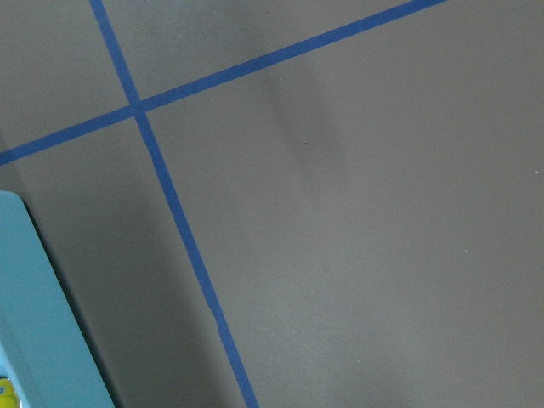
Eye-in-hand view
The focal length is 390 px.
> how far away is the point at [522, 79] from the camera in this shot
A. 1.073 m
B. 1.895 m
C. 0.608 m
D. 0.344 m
D.
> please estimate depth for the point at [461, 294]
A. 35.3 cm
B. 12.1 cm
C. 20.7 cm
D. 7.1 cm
A.
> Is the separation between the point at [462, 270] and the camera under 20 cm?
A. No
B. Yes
A.
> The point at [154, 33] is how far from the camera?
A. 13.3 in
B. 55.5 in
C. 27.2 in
A.
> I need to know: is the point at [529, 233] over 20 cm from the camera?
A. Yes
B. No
A.
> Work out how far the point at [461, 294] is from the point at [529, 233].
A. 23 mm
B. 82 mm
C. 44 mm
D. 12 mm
B.
